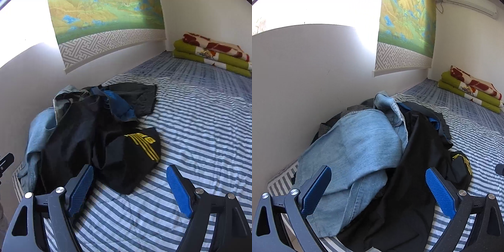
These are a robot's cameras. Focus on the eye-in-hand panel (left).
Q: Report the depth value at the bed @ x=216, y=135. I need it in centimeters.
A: 28.5
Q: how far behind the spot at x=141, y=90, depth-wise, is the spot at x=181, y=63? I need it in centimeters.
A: 33.5
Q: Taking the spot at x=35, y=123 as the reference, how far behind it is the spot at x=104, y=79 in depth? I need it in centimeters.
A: 46.5
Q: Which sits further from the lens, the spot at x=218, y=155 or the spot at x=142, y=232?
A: spot at x=218, y=155
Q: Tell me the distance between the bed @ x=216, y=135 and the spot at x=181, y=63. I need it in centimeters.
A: 84.1
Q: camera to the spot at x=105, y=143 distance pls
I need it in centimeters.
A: 26.6
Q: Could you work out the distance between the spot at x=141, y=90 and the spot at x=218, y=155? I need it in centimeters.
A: 41.0
